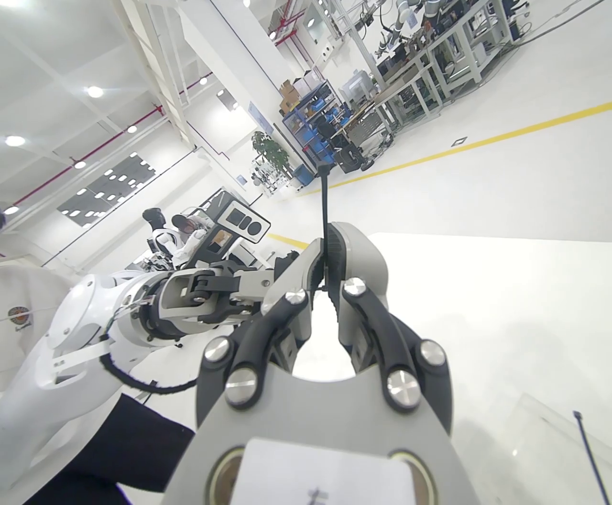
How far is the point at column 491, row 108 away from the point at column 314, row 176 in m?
Somewhere around 4.18 meters.

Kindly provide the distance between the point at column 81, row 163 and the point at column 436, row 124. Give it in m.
9.27 meters or so.

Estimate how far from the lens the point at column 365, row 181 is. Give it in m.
Roughly 3.24 meters.

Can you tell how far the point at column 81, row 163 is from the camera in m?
The camera is 6.23 meters from the point at column 81, row 163.

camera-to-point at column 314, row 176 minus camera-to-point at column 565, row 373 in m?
by 5.64 meters

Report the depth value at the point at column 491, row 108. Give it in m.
2.20 meters.

